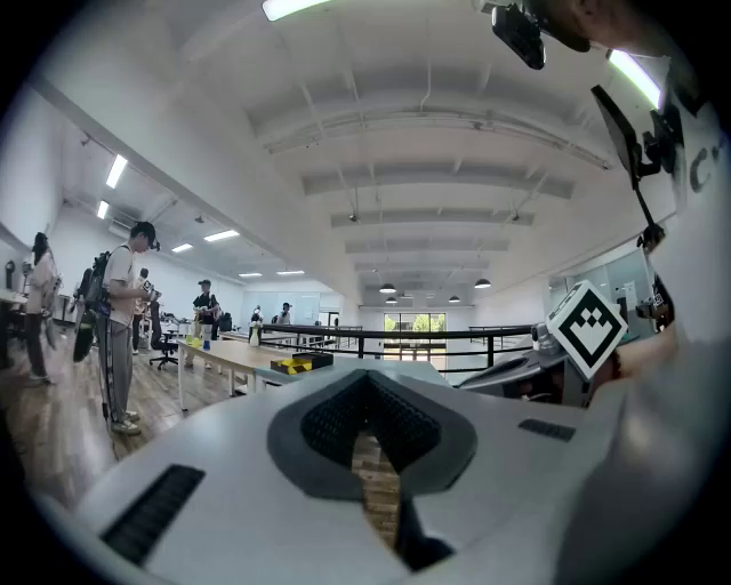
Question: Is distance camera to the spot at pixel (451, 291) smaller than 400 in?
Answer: yes

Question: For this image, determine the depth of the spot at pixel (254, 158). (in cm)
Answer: I'd estimate 169.9 cm.

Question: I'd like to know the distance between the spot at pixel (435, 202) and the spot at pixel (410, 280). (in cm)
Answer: The distance is about 330.1 cm.

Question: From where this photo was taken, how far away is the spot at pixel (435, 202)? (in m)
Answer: It's roughly 3.563 m from the lens.

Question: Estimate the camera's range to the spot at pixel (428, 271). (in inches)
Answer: I'd estimate 251.6 in.

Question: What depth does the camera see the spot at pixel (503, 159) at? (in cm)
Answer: I'd estimate 204.7 cm.

